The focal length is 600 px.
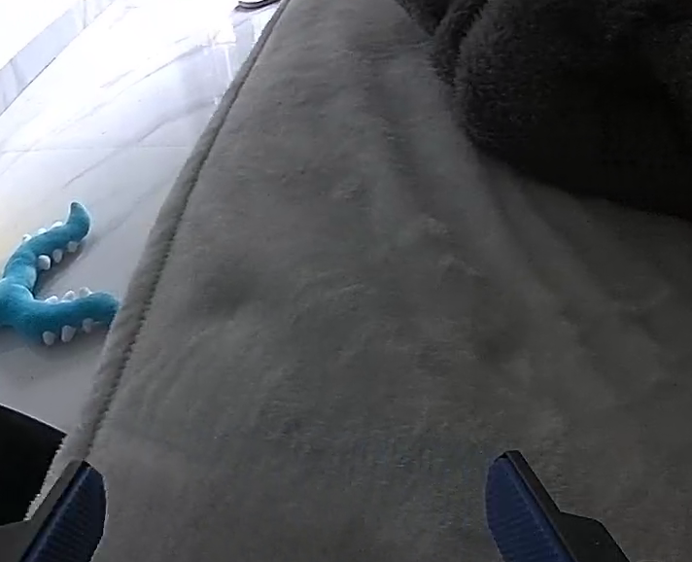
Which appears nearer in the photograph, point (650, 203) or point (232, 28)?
point (650, 203)

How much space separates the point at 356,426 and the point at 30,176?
3.577 ft

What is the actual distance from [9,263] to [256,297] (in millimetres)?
777

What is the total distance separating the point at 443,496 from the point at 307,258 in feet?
0.356

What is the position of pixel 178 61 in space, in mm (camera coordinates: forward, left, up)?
(1324, 392, 529)

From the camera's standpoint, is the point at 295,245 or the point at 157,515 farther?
the point at 295,245

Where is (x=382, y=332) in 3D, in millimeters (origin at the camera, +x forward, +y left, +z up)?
(204, -13, -17)

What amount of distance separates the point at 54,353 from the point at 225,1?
1.224 metres

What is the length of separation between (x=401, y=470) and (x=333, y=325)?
59mm

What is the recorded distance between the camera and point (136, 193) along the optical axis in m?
0.979

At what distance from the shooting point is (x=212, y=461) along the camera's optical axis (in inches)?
6.80

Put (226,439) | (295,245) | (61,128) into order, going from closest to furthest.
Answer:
(226,439) < (295,245) < (61,128)

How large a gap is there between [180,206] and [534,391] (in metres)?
0.183

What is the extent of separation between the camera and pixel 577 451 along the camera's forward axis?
17.4 centimetres

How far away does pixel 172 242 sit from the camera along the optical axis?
25.9 centimetres

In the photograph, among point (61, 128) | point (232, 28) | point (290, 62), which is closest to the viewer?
point (290, 62)

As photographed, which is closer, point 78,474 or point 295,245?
point 78,474

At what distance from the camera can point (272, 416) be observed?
183 millimetres

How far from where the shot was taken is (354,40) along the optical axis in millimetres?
376

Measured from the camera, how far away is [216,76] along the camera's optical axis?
125.3 centimetres

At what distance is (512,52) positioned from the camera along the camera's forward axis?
23.1 centimetres

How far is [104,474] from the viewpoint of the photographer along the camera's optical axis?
17.5 centimetres

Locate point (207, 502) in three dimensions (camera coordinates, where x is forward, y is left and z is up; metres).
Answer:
(0.163, 0.040, -0.065)
